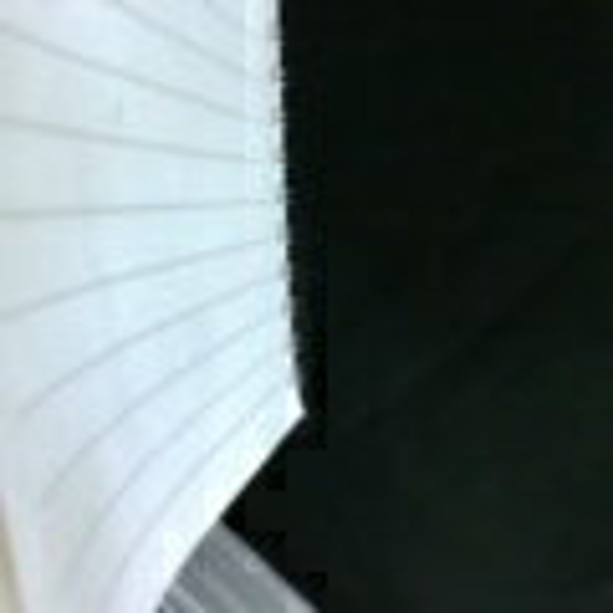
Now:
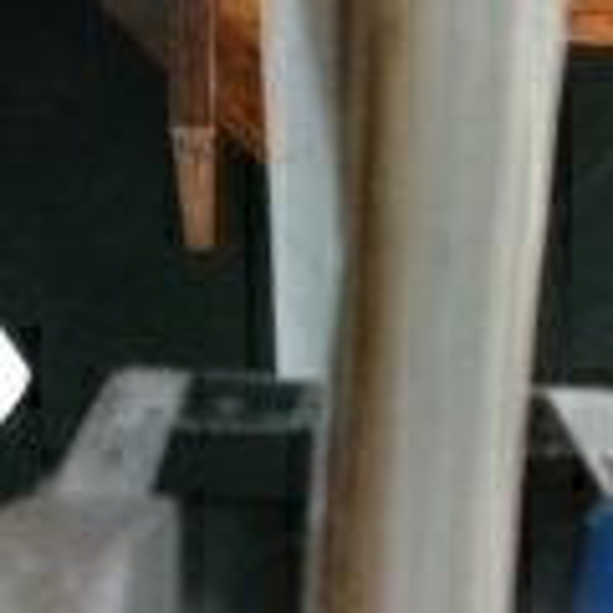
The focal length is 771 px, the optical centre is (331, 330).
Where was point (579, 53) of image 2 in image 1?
out of view
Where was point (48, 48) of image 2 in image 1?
out of view
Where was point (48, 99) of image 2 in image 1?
out of view
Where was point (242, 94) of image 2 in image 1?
out of view
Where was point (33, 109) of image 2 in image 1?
out of view
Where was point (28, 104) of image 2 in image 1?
out of view
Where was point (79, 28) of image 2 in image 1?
out of view
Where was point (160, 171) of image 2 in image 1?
out of view
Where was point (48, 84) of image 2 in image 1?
out of view
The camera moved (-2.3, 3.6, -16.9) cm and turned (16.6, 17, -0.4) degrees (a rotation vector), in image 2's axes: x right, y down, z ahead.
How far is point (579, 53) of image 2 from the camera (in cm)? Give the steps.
In image 1: out of view, so can't triangulate
Estimated depth ~ 63.7 cm
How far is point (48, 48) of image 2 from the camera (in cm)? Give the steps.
In image 1: out of view, so can't triangulate
Estimated depth ~ 62.5 cm
